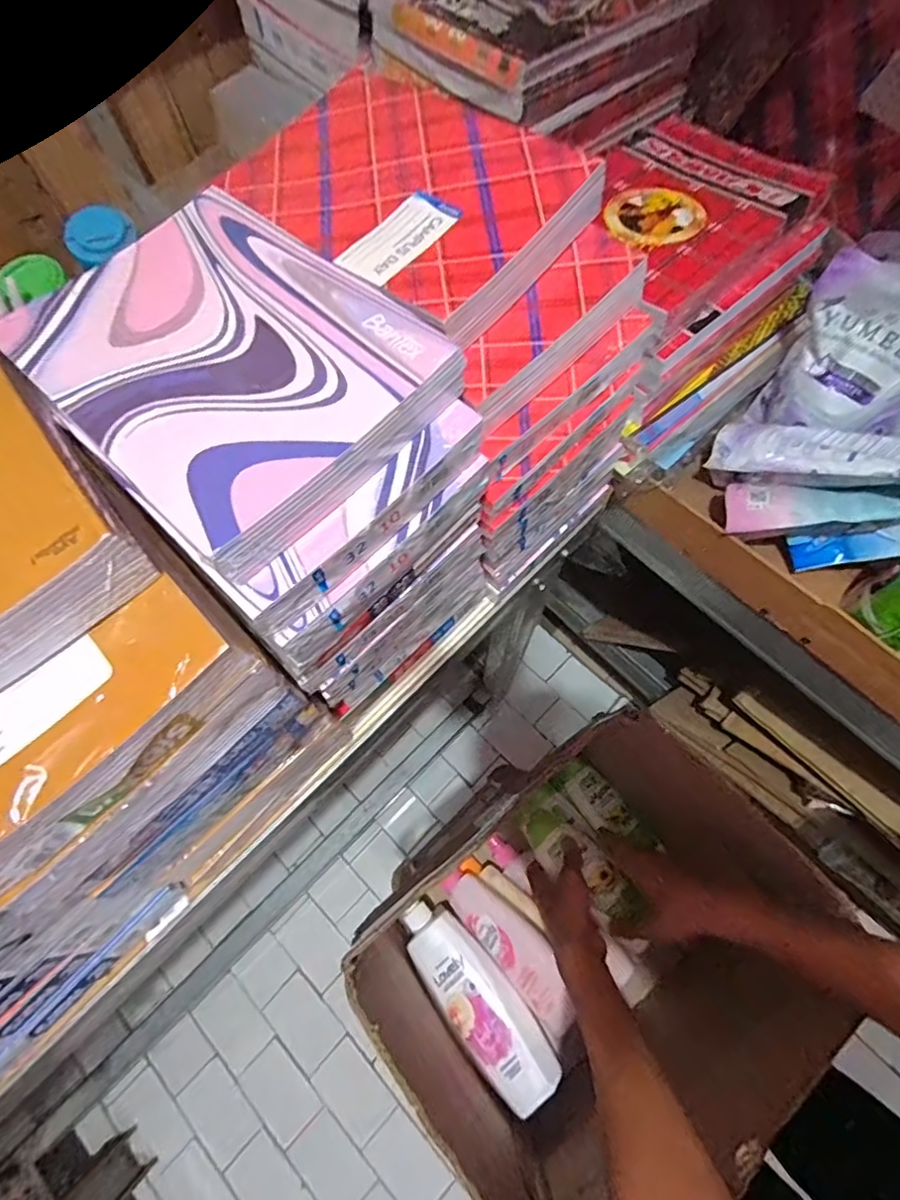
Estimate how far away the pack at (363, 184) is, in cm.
35.6
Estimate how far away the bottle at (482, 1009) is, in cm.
64.2
